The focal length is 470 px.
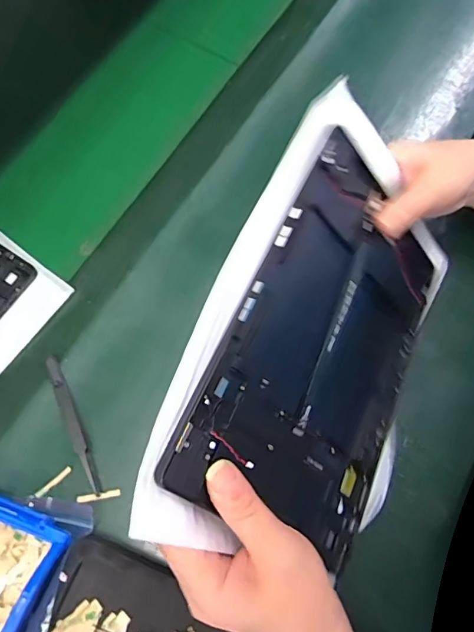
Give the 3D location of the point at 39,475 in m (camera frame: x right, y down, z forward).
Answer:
(-0.151, 0.122, 0.360)

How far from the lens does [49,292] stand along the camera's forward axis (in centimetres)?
40.4

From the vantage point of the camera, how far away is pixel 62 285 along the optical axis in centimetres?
40.2

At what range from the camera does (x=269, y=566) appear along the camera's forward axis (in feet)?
0.72

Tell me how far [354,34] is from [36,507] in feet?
1.77

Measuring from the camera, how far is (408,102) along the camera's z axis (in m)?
0.47

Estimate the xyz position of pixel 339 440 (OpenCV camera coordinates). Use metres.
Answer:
(0.065, 0.078, 0.296)

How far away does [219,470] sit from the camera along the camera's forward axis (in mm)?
224

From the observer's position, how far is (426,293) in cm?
36.9

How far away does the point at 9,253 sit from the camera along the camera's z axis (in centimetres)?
41.9

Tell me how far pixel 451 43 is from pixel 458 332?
1.039 ft

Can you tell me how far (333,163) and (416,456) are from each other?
23.0 centimetres

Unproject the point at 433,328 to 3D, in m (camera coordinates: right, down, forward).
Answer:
(0.172, 0.011, 0.412)

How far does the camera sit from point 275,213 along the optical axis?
0.29m

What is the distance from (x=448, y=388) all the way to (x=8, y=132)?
0.66 meters

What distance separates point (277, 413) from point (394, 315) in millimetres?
135

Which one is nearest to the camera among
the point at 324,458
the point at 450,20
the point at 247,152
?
the point at 324,458

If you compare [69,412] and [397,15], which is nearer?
[69,412]

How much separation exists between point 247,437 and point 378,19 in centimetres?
49.1

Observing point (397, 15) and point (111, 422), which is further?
point (397, 15)

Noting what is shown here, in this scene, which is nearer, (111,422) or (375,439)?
(375,439)

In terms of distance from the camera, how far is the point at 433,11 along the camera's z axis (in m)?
0.51

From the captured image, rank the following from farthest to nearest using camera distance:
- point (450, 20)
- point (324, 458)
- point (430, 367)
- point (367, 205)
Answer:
point (450, 20)
point (430, 367)
point (367, 205)
point (324, 458)
